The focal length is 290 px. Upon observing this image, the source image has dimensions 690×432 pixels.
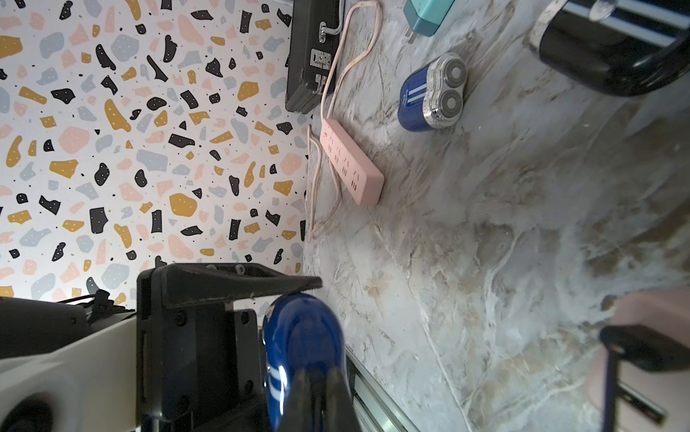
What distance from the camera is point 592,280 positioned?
0.559 ft

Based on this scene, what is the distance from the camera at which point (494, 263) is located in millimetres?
226

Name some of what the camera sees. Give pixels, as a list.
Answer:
- cord (612, 402)
- pink adapter (684, 316)

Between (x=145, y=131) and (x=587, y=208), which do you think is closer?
(x=587, y=208)

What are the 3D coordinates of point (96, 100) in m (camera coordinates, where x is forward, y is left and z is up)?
(0.610, 0.569, 0.247)

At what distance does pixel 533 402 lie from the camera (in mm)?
193

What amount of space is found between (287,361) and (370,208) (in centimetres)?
32.0

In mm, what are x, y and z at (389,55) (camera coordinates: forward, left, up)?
(386, -56, 195)

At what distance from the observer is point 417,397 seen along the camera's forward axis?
0.966 feet

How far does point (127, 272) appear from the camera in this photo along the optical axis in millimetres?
645

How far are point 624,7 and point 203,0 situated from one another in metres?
0.827

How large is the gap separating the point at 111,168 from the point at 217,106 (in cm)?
28.3

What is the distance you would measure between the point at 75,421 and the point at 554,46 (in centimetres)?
27.1

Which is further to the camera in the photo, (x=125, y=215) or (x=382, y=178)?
(x=125, y=215)

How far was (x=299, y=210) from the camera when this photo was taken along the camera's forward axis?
0.798 metres

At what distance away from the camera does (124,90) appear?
2.064ft

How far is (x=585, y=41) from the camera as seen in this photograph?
0.501 feet

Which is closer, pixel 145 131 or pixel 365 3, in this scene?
pixel 365 3
